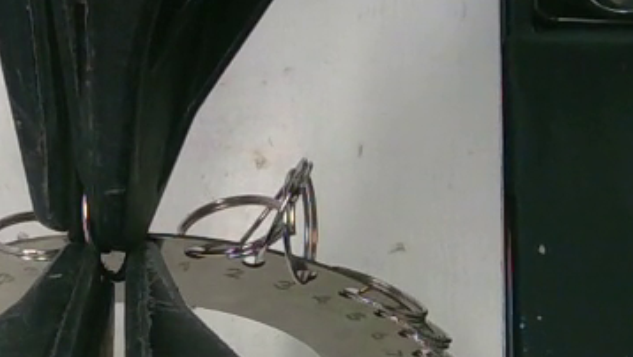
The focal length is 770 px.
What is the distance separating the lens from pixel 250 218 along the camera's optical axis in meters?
0.320

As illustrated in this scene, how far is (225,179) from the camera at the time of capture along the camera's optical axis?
1.092ft

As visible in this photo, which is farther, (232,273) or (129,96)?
(232,273)

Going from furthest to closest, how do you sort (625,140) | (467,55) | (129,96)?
(467,55), (625,140), (129,96)

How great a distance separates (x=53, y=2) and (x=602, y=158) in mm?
275

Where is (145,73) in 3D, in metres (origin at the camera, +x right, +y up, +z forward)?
(-0.025, 0.015, 0.110)

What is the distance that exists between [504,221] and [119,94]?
0.236 m

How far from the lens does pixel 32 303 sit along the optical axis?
10.1 cm

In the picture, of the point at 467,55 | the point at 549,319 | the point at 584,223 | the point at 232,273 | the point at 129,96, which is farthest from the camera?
the point at 467,55

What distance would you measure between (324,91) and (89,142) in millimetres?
249

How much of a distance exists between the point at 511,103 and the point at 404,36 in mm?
60

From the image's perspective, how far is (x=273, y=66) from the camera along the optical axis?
1.221ft

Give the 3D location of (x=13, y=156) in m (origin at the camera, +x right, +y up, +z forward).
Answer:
(-0.142, 0.010, 0.341)

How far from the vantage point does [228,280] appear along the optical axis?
164 mm

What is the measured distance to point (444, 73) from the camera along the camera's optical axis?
36.7 centimetres

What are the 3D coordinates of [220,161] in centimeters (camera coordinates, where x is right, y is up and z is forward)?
(-4.3, 0.7, 33.8)

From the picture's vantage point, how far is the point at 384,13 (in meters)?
0.392

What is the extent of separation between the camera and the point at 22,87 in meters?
0.115

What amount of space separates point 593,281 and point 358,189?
9.1 cm

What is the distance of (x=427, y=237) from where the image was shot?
0.316m

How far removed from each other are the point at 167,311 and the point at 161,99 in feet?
0.116

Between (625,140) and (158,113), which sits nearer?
(158,113)
